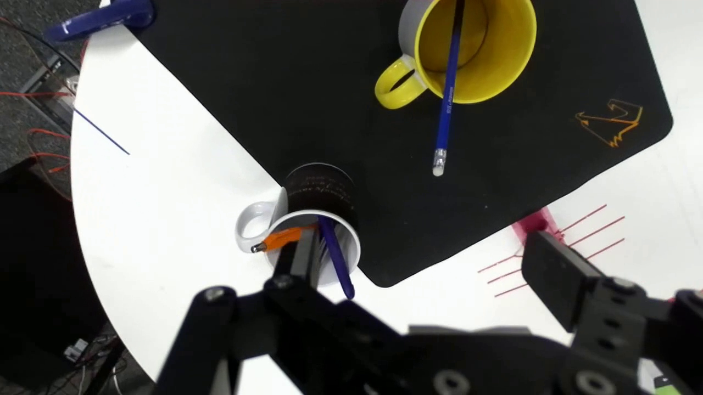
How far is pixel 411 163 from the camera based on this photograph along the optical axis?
40.5cm

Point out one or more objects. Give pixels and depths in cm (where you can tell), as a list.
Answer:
- purple pen [335,254]: 35.3 cm
- blue pencil [446,114]: 26.1 cm
- orange pen [283,237]

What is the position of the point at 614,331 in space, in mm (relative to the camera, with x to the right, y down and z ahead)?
(61, 31, 86)

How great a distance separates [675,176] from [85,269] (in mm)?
1429

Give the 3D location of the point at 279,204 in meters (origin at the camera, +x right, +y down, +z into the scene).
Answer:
(-0.064, 0.008, 0.360)

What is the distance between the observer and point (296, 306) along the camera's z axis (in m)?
0.101

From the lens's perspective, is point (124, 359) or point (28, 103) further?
point (124, 359)

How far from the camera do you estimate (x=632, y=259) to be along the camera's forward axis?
0.475 metres

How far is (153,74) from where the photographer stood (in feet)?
1.182

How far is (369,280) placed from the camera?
0.493m

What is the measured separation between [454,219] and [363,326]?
0.371m

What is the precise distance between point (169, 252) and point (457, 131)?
0.371 metres

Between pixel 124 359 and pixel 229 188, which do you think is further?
pixel 124 359

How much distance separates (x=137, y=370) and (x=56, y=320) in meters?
0.760

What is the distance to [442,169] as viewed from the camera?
9.72 inches

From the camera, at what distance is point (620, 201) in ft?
1.417

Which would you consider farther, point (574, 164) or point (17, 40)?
point (17, 40)

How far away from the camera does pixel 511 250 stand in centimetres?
46.9
